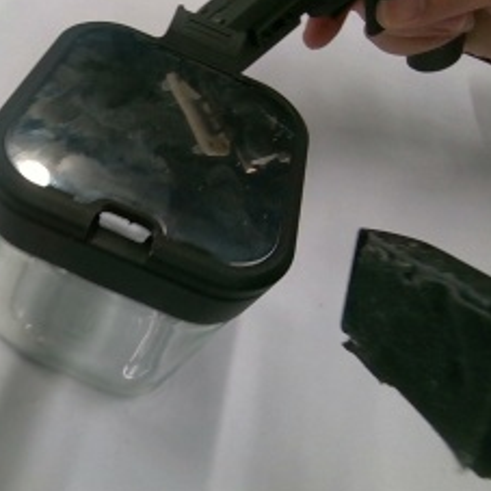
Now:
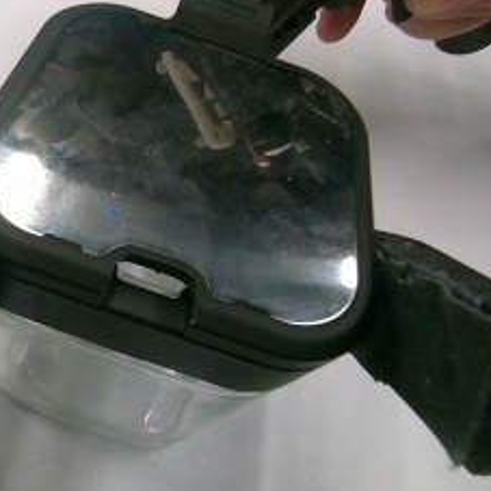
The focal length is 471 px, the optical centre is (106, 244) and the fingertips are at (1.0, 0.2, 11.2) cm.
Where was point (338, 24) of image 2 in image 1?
[322, 32]
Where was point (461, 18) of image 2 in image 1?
[425, 36]
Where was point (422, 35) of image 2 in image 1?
[394, 50]
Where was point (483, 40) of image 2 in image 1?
[447, 57]
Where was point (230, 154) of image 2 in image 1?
[192, 141]
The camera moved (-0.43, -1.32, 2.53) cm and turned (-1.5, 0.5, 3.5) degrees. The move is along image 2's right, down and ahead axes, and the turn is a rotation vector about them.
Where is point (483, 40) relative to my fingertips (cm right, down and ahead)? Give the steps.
Match in image 1: (447, 57)
Lens distortion: small
Without the rotation = (447, 57) rotated by (1.5, -0.5, -3.5) degrees = (432, 23)
Disparity in x = 432 - 483 = -51 px
Pixels from centre = 432 - 106 = 326 px
Depth = (focal length · move right - pixels from centre · move ahead) / disparity = (471 · (-0.43) - 326 · 2.53) / (-51) = (-202.53 - 824.78) / (-51) = -1027.31 / (-51) = 20.1 cm
Right of the camera ≈ 16.3 cm
Down from the camera ≈ -8.9 cm
From the fingertips = (right, down, depth) - fingertips = (16.3, -8.9, 20.1) - (1.0, 0.2, 11.2) = (15.3, -9.1, 8.9) cm
Between the fingers? no
